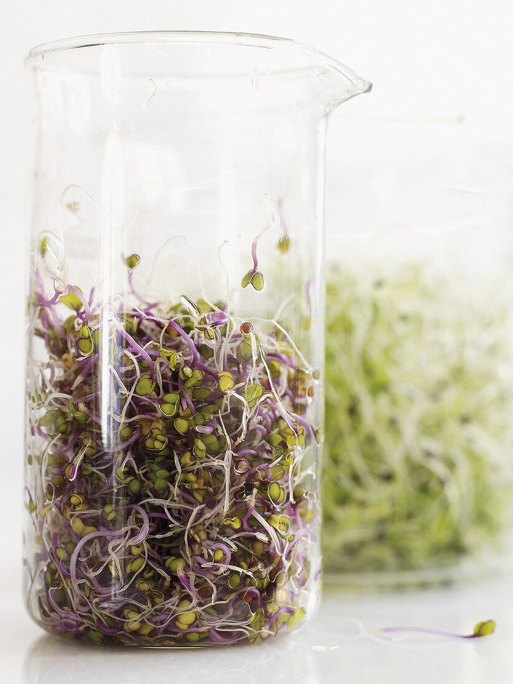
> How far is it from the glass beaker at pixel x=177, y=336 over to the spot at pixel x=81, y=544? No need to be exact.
Straight line: 5 centimeters.
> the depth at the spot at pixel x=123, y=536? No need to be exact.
The camera is 24 centimeters from the spot at pixel x=123, y=536.
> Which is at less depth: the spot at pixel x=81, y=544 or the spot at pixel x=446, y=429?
Should be the spot at pixel x=81, y=544.
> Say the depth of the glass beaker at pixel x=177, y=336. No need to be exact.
24 centimeters or so.
